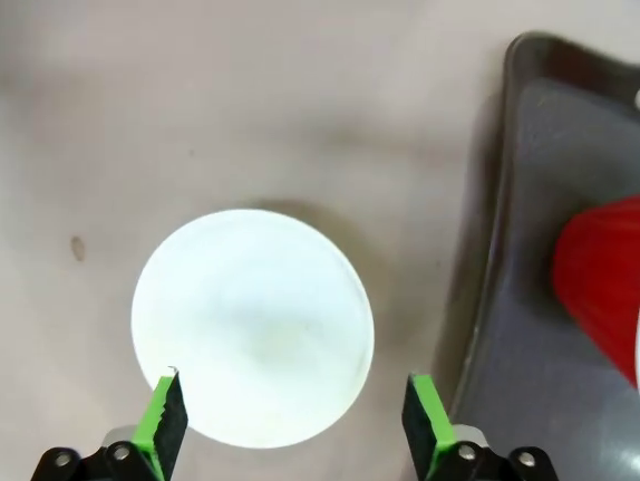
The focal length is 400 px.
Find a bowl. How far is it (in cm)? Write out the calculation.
Pixel: (252, 326)
Edge pixels: (166, 238), (341, 414)
Size in the image = √((341 - 166)² + (414 - 238)²) = 248 px
Real size ≈ 11.4 cm
Distance from the camera = focal length × real size / size in the image = 400 × 11.4 / 248 = 18.4 cm
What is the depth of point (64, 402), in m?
0.264
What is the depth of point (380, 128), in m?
0.200
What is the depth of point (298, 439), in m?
0.184
